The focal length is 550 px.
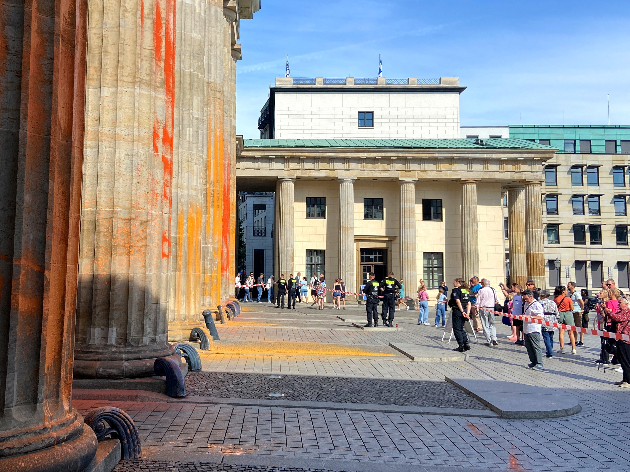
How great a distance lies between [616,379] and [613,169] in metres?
70.8

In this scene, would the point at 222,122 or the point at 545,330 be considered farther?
the point at 222,122

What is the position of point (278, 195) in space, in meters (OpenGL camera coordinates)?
(-2.80, 3.09, -41.57)

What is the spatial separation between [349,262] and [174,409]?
108 feet

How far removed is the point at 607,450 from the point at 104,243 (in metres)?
6.73

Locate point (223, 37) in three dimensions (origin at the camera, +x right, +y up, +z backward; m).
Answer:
(-3.22, 6.93, -19.26)

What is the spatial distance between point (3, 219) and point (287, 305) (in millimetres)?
32764

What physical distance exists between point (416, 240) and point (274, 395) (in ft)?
112

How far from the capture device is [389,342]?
1546 centimetres

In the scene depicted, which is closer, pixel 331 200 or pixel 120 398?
pixel 120 398

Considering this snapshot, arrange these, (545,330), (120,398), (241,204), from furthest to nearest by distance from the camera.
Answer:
(241,204) → (545,330) → (120,398)

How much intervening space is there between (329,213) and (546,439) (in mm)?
35805

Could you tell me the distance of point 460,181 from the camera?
41.4 meters

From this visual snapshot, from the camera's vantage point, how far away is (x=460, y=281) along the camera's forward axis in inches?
601

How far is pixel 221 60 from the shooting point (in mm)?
18148

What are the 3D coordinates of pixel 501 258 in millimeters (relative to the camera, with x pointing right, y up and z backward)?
(14103, -1721, -42321)

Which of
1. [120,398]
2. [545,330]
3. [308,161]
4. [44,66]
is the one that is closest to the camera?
[44,66]

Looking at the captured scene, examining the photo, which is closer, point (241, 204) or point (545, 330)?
point (545, 330)

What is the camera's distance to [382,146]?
4164 centimetres

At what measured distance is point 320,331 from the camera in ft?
60.0

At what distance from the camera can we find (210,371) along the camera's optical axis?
9809 mm

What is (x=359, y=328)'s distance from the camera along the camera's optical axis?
66.0 feet

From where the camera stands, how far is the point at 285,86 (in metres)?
52.0
